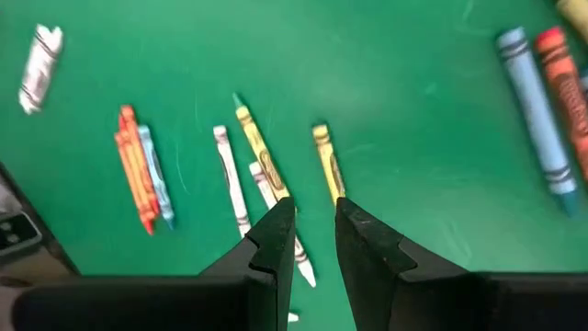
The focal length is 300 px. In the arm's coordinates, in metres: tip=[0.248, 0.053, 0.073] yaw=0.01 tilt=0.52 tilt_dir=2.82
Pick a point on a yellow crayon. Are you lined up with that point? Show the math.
Yellow crayon: at (328, 165)
Where the gripper would land: (372, 174)
Error right in the image: about -0.025 m
Error up in the image: about 0.004 m
Image right, in the arm's axes = (cos(yaw), sin(yaw)) = (cos(0.01), sin(0.01)) = (1.000, 0.010)
Image up, in the arm's axes = (-sin(yaw), cos(yaw)) = (-0.010, 1.000)
Move = error right * image right + error up * image up = -0.025 * (1.000, 0.010) + 0.004 * (-0.010, 1.000) = (-0.025, 0.004) m
New position = tip + move = (0.248, 0.053) + (-0.025, 0.004) = (0.223, 0.057) m
Length of the move = sqrt((-0.025)^2 + 0.004^2) = 0.025 m
Lined up (within 0.02 m)? 0.025 >= 0.02, so no
